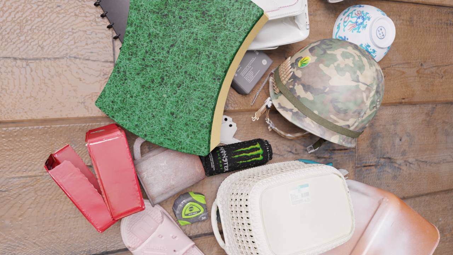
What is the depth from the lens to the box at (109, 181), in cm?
50.4
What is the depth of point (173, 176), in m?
0.518
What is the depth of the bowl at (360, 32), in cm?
71.1
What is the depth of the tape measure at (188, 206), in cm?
62.1
